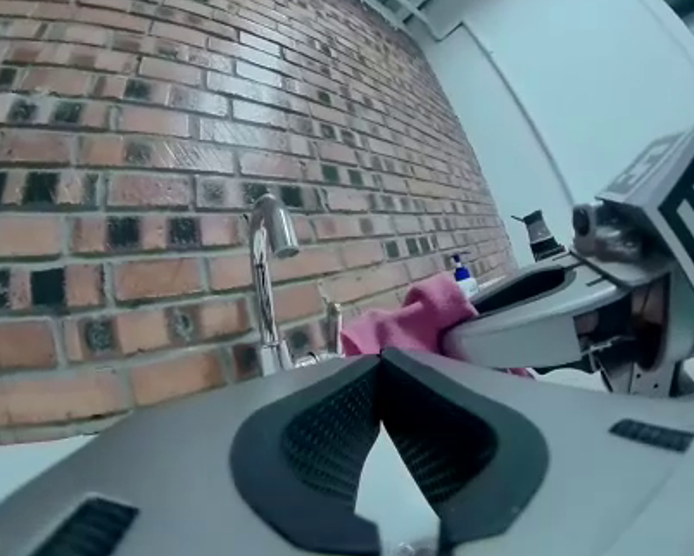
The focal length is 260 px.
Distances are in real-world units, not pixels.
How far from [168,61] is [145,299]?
0.414m

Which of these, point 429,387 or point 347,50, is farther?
point 347,50

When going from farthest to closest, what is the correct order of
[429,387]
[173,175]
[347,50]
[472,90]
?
[472,90], [347,50], [173,175], [429,387]

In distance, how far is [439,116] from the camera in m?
1.072

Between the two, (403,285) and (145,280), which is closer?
(145,280)

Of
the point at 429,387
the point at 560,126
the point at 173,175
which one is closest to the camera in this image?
the point at 429,387

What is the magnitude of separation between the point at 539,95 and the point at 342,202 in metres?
1.325

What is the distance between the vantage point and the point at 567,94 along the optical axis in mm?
820

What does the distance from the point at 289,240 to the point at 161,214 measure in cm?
24.2

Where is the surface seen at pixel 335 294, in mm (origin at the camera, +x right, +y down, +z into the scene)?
(-20, 30, 479)

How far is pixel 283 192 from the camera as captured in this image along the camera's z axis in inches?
17.64

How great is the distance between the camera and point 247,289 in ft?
1.245

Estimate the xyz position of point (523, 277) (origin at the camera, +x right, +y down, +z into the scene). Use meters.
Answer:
(0.129, 0.004, 0.167)

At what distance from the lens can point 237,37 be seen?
1.377 ft

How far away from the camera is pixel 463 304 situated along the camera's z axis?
0.148 metres

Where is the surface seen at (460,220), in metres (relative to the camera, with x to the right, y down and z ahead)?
(0.421, -0.207, 0.893)

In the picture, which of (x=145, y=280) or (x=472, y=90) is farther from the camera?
(x=472, y=90)

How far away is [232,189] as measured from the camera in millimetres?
386

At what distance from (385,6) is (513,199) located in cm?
159.3

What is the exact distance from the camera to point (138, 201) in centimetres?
29.6

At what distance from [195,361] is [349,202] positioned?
410 mm

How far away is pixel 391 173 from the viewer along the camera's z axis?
0.677 m

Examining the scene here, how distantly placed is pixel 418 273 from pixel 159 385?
56.9 centimetres
